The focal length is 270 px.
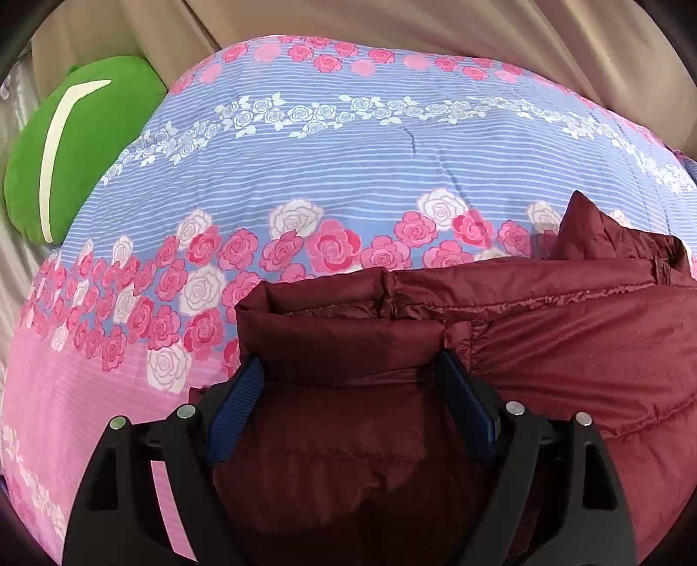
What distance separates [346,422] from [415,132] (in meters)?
0.208

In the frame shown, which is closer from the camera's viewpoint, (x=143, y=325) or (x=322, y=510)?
(x=322, y=510)

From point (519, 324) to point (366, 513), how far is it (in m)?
0.107

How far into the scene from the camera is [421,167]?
0.172 meters

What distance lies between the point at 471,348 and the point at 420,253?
0.061 meters

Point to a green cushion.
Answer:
[65, 148]

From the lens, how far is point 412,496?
0.256 feet

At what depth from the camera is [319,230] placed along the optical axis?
0.162 metres

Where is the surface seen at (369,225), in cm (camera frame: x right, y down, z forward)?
(1.3, -3.6, 15.9)

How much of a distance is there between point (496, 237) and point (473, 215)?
0.020m

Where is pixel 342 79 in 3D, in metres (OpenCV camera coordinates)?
(-0.006, -0.222, 0.227)

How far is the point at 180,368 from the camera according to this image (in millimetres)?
131

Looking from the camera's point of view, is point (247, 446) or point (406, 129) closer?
point (247, 446)

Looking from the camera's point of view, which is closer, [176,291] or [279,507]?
[279,507]

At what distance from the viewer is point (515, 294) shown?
0.109 m

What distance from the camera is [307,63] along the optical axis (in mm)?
230

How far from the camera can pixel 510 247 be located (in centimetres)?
14.3

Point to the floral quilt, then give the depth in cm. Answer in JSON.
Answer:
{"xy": [305, 174], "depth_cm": 18.3}

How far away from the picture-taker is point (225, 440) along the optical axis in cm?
6.8
